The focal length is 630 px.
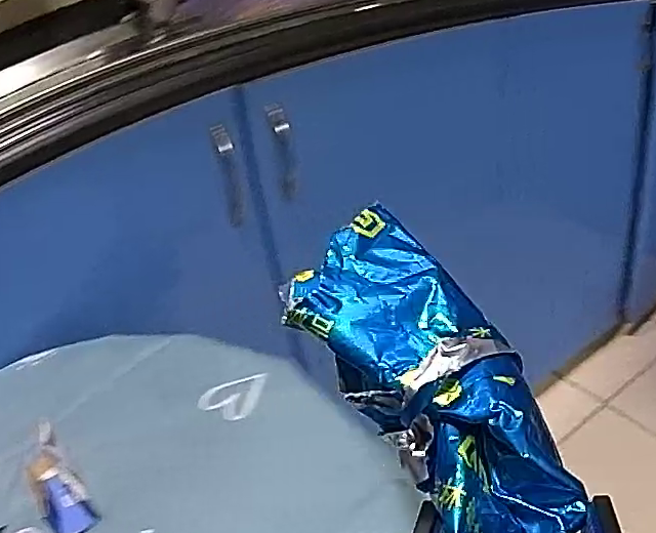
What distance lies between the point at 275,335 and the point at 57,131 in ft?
1.146

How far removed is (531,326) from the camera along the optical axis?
104.1 centimetres

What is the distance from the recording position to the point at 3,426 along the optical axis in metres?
0.458

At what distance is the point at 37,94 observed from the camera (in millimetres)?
561

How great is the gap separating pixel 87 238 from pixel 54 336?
0.326 feet

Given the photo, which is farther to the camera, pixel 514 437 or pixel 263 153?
pixel 263 153

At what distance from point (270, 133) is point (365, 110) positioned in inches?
4.60

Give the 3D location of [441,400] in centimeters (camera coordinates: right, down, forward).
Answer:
(2.0, 2.4, 10.9)

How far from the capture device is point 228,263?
66.3cm

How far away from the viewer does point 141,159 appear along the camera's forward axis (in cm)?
56.8

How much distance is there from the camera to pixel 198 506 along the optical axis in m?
0.357

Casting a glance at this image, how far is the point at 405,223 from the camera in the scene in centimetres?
78.5

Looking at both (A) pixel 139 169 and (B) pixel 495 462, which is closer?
(B) pixel 495 462

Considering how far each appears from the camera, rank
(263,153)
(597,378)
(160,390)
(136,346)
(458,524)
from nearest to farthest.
(458,524) < (160,390) < (136,346) < (263,153) < (597,378)

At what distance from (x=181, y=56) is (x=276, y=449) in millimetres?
389

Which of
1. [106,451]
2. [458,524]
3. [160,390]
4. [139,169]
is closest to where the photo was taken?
[458,524]

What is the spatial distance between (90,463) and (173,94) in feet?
1.065

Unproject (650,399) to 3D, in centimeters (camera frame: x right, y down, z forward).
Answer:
(61.5, 25.2, 108.0)

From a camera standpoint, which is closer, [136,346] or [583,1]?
[136,346]

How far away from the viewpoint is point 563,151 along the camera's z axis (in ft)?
2.955

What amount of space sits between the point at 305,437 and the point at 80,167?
0.324m

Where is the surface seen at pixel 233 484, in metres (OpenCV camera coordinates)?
(-0.063, 0.128, 0.367)

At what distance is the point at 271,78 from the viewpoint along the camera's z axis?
608 millimetres
